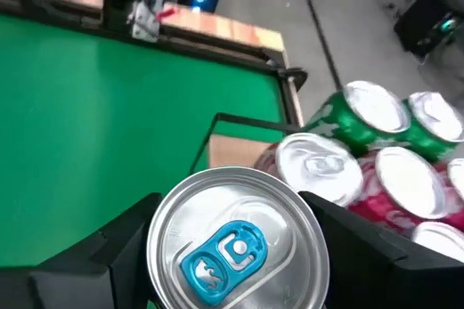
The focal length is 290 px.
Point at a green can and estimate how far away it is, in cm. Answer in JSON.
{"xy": [362, 118], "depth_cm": 21.6}
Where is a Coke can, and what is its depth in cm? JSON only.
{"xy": [400, 201], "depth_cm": 18.0}
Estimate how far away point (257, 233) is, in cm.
8.1
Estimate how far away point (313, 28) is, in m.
2.591
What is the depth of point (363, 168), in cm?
19.9
